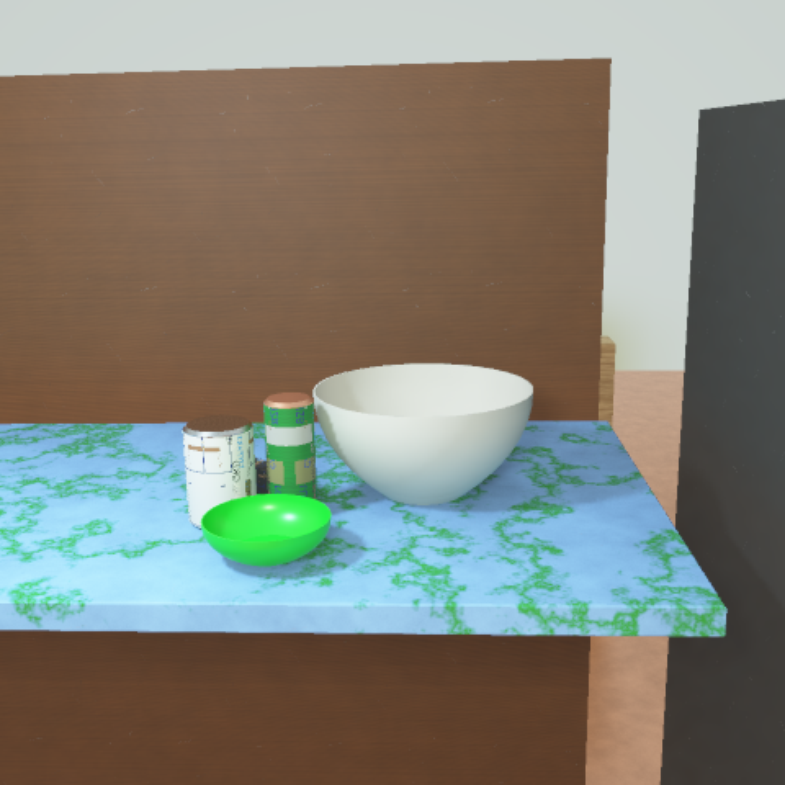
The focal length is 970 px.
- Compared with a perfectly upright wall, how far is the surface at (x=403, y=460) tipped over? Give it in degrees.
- 26 deg
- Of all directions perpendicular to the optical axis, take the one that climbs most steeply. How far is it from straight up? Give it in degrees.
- 14 deg
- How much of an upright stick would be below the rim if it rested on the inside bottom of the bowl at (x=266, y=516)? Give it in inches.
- 1.4 inches
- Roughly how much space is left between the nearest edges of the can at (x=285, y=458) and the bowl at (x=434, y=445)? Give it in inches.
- 0.5 inches
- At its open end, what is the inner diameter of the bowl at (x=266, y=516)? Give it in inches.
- 4.9 inches
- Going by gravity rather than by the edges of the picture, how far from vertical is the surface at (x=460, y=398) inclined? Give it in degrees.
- 20 deg
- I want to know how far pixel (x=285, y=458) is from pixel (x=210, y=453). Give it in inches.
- 3.1 inches
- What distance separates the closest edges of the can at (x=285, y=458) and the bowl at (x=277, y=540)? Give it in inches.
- 0.7 inches
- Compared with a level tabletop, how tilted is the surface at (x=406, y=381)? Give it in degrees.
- 80 deg
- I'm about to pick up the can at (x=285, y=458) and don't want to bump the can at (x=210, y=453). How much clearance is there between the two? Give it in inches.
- 0.5 inches
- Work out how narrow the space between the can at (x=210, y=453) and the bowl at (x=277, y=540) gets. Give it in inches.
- 0.5 inches
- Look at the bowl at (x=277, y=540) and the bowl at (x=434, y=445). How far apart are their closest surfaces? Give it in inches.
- 2.8 inches
